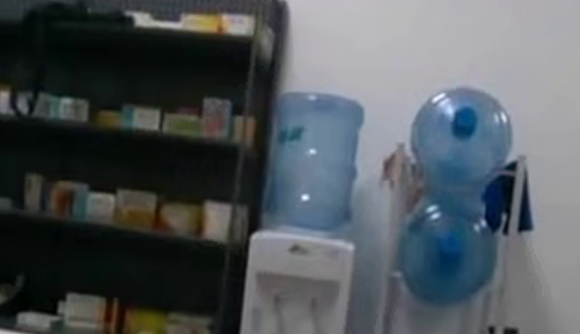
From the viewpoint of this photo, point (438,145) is 1.6 metres away.
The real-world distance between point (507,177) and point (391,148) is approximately 0.4 metres.
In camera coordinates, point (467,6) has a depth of 2.0 metres.
